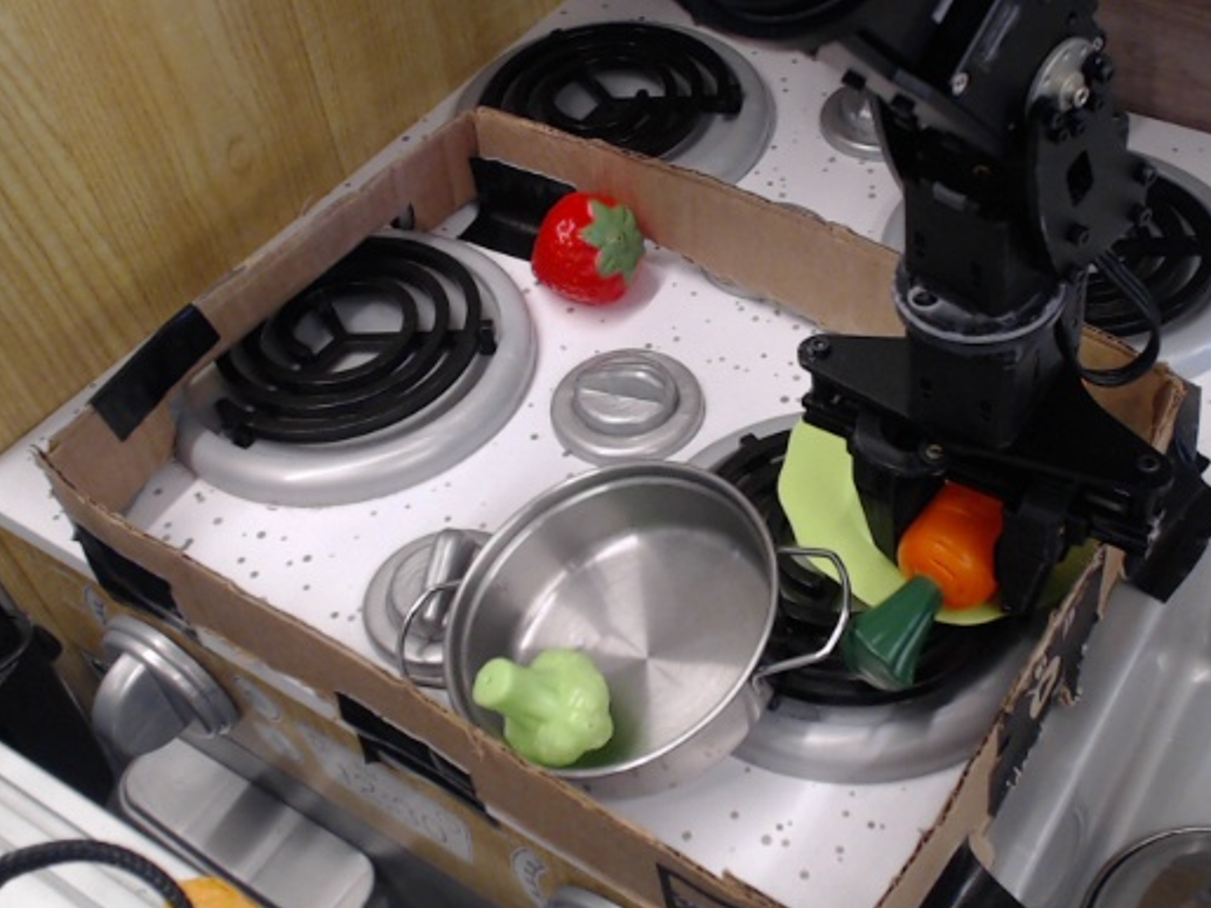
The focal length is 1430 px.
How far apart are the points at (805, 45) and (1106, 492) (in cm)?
16.0
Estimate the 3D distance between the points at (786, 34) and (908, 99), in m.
0.05
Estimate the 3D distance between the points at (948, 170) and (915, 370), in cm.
6.0
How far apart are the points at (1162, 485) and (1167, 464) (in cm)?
0.7
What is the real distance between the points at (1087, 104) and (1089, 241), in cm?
4.0
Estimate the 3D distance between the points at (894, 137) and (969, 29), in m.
0.07
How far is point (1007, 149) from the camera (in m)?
0.28
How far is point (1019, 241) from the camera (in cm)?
30.4
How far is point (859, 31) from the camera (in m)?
0.23
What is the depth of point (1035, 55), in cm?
26.2
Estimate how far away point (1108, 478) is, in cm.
34.6
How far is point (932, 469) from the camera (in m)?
0.39
